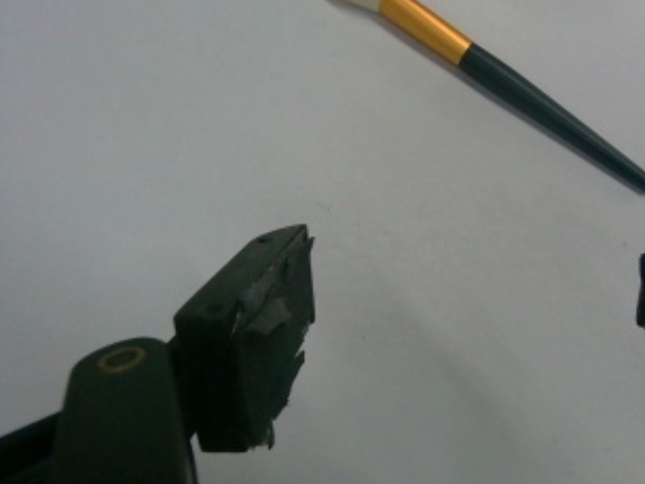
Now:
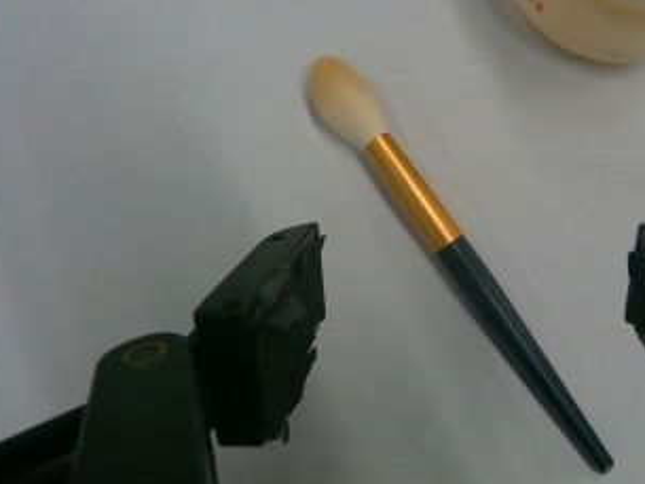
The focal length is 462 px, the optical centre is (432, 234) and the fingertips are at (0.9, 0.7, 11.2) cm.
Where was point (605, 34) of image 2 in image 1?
out of view
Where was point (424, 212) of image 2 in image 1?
[438, 29]
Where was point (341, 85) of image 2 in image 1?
out of view
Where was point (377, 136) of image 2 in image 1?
out of view
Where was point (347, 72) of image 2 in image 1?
out of view
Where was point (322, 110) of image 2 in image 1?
out of view
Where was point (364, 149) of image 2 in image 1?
[378, 5]
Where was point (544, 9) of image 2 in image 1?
out of view
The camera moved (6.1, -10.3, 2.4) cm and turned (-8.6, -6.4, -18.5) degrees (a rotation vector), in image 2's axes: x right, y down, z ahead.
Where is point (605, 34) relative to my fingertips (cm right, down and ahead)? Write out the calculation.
Match in image 1: out of view, so can't triangulate
Estimated depth ≈ 17.5 cm
Right of the camera = (x - centre x) × depth / focal length = (605 - 432) × 17.5 / 462 = 6.6 cm
Down from the camera = (y - centre y) × depth / focal length = (34 - 234) × 17.5 / 462 = -7.6 cm
Offset = (right, down, depth) - fingertips = (6.6, -7.6, 17.5) - (0.9, 0.7, 11.2) = (5.7, -8.3, 6.3) cm
Would closing now pinch that exact spot? no
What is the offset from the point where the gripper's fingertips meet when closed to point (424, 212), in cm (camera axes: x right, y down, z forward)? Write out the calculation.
Match in image 1: (438, 29)
Lens distortion: small
Without the rotation = (438, 29) rotated by (8.6, 6.4, 18.5) degrees = (575, -41)
Parallax in y = -41 - 212 = -253 px
Pixels from centre = -41 - 234 = -275 px
Depth = (focal length × move down - pixels from centre × move ahead) / parallax = (462 × (-10.3) - (-275) × 2.4) / (-253) = (-4758.6 - (-660)) / (-253) = -4098.6 / (-253) = 16.2 cm
Right of the camera = (x - centre x) × depth / focal length = (424 - 432) × 16.2 / 462 = -0.3 cm
Down from the camera = (y - centre y) × depth / focal length = (212 - 234) × 16.2 / 462 = -0.8 cm
Offset = (right, down, depth) - fingertips = (-0.3, -0.8, 16.2) - (0.9, 0.7, 11.2) = (-1.2, -1.5, 5.0) cm
Would closing now pinch that exact spot? no
